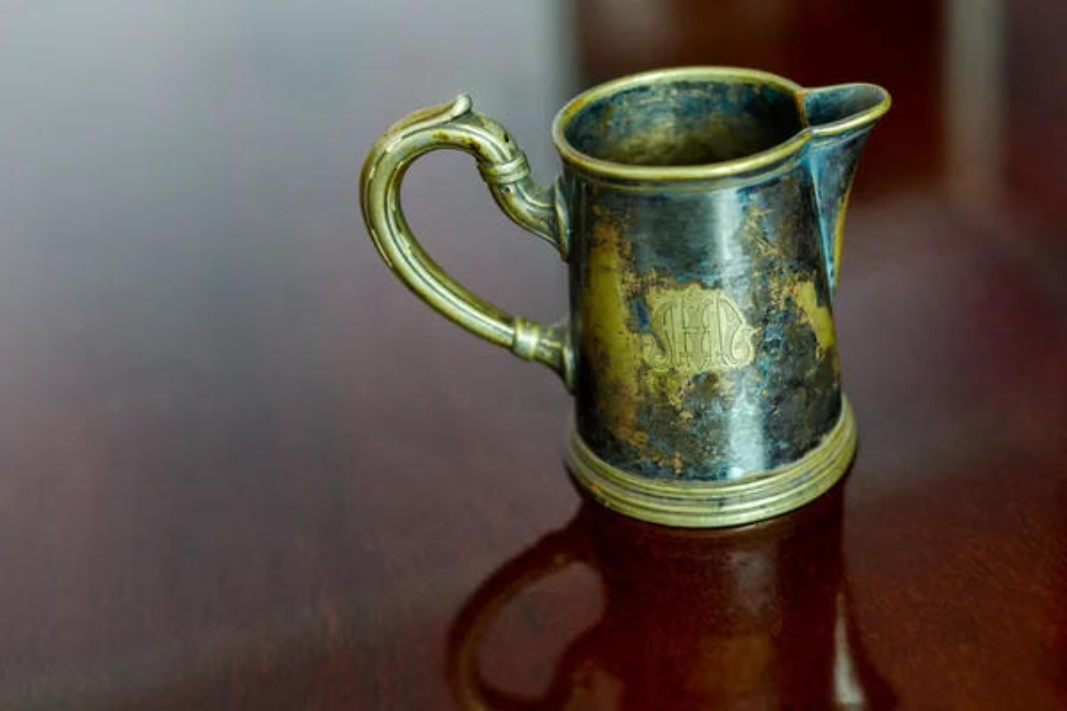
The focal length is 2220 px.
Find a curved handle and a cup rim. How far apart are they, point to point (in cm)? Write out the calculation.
Curved handle: at (505, 194), depth ≈ 49.9 cm
Cup rim: at (687, 169), depth ≈ 46.7 cm
Difference in the image plane ≈ 3.9 cm
Depth difference = 49.9 − 46.7 = 3.2 cm
Straight-line distance = √(difference in the image plane² + depth difference²) = √(3.9² + 3.2²) = 5.0 cm
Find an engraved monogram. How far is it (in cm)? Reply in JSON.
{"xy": [697, 333], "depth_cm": 48.2}
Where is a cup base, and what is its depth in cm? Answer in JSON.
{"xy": [715, 495], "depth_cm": 49.8}
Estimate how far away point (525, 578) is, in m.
0.496
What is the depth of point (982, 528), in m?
0.490
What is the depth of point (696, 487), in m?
0.500
